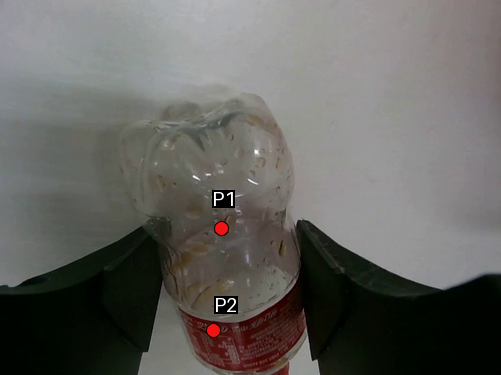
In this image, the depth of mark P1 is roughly 108 mm.
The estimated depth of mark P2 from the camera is 109 mm.
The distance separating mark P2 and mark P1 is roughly 37 mm.
